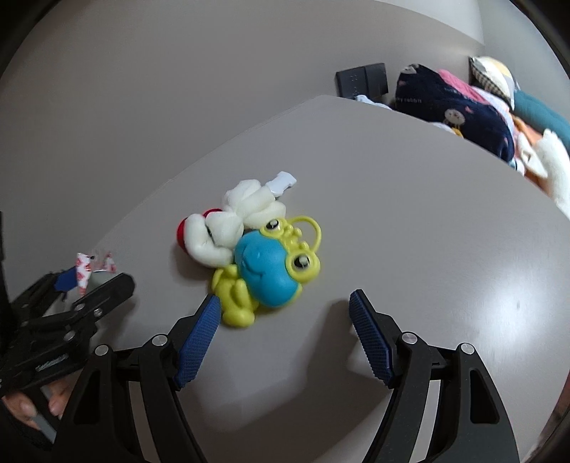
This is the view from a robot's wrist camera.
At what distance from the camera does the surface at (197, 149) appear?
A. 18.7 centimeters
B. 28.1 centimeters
B. 28.1 centimeters
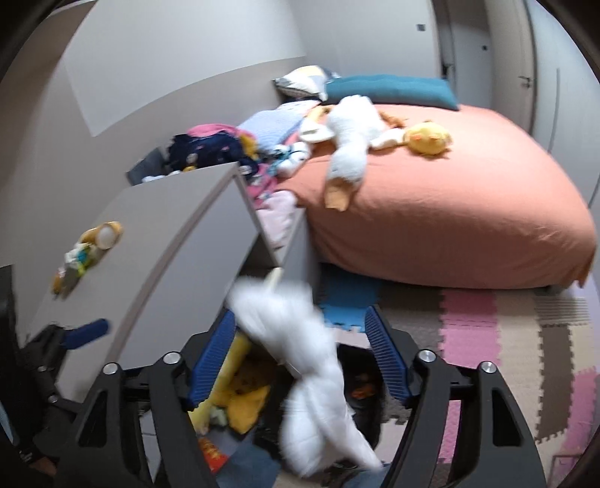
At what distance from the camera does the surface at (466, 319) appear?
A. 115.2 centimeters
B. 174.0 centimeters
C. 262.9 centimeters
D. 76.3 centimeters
D. 76.3 centimeters
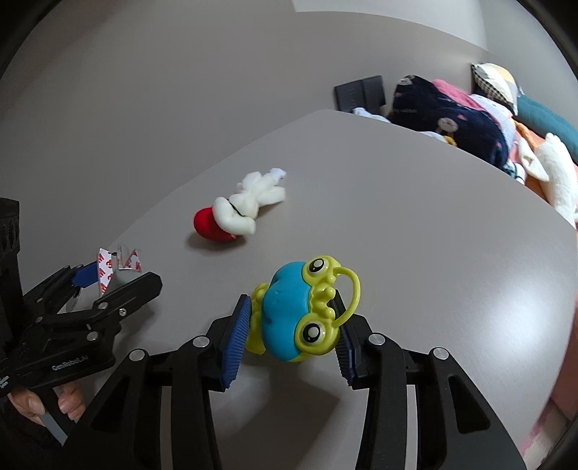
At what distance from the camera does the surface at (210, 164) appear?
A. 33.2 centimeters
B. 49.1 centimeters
A. 33.2 centimeters
